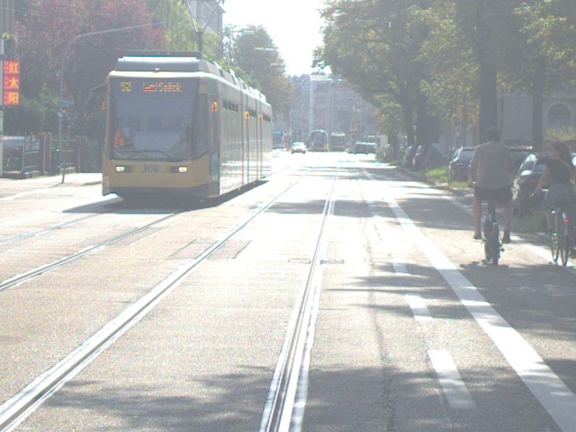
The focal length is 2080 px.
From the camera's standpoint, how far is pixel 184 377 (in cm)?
1345

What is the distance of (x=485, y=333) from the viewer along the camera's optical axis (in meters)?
17.1

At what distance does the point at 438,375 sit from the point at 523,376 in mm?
579

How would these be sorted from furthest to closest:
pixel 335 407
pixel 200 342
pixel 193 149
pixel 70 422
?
pixel 193 149, pixel 200 342, pixel 335 407, pixel 70 422

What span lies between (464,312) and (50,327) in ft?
14.0

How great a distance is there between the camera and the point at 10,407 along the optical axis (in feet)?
38.9

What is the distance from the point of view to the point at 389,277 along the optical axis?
23437 mm

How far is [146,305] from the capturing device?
19230 millimetres

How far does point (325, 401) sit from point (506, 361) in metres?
2.73

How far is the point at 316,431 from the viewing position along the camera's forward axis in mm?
11229

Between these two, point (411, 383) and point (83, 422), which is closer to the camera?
point (83, 422)

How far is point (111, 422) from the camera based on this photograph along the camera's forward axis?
1125 cm

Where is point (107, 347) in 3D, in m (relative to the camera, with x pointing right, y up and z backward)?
(-1.34, -0.98, -15.53)

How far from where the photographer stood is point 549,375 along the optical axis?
13988mm

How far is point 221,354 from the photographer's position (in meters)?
15.0

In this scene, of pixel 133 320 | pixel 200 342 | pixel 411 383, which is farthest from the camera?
pixel 133 320

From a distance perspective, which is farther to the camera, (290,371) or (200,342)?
(200,342)

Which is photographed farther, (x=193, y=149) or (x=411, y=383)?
(x=193, y=149)

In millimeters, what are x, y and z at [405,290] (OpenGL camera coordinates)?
(1214, -767, -21631)

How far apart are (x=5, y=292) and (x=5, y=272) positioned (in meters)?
2.76

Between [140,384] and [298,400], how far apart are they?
1.06 m

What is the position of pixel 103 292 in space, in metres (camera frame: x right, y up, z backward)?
(-1.82, -0.75, -20.48)

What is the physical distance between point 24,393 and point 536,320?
7263 millimetres
